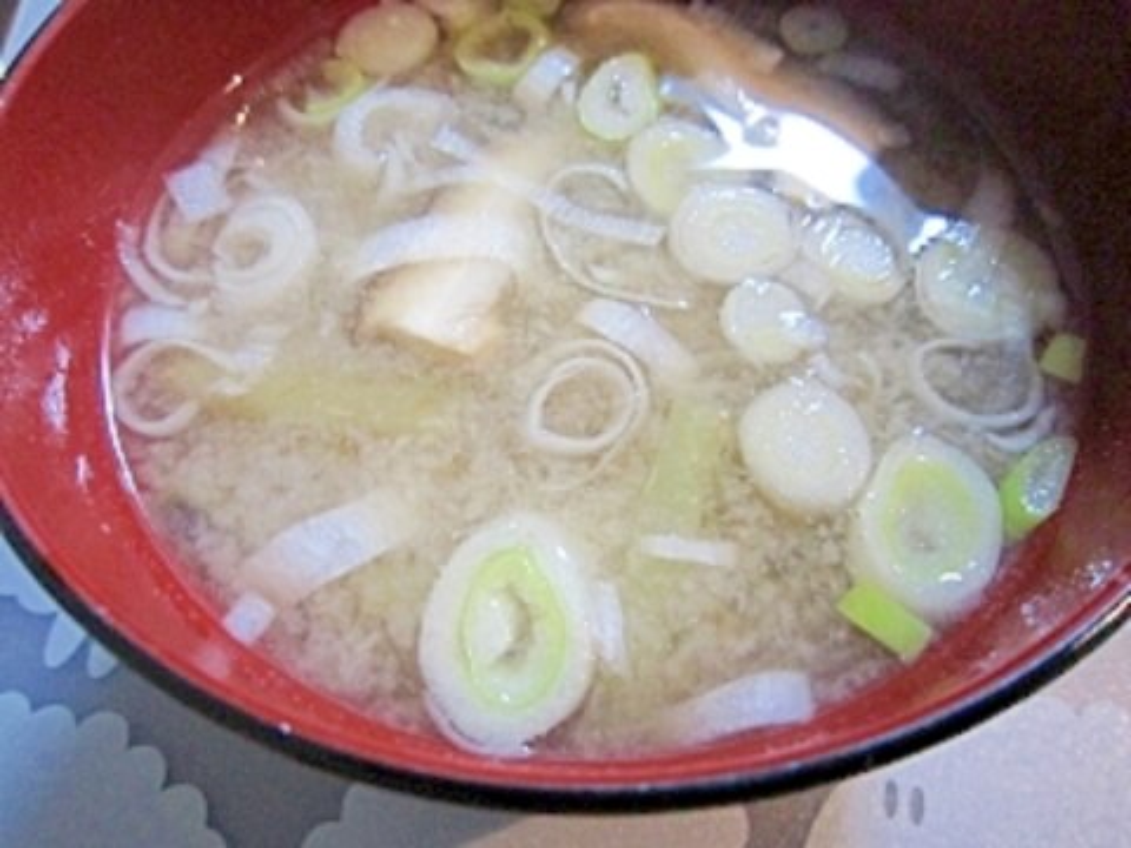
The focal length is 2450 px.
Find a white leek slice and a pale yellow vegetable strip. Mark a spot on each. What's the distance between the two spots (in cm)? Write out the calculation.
White leek slice: at (507, 634), depth ≈ 23.4 cm
Pale yellow vegetable strip: at (340, 399), depth ≈ 25.5 cm
Offset in the image plane ≈ 2.9 cm
Depth offset = 25.5 - 23.4 = 2.1 cm
Total distance = √(offset in the image plane² + depth offset²) = √(2.9² + 2.1²) = 3.6 cm
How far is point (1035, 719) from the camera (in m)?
0.256
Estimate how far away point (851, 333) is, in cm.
25.8
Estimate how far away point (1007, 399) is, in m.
0.254
